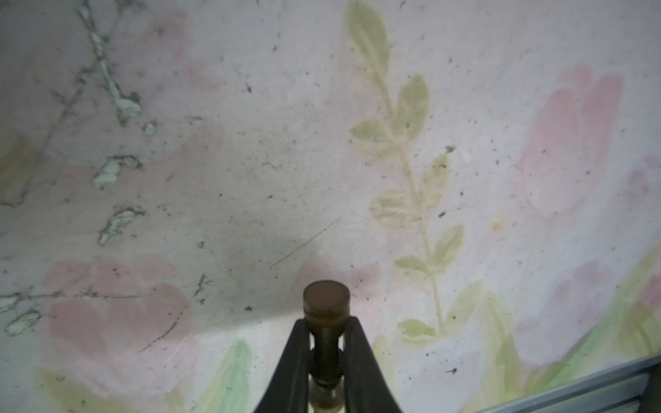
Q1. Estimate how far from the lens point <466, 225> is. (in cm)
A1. 11.5

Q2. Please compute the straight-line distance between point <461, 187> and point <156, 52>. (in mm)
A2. 129

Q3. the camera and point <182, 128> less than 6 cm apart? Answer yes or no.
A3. No.

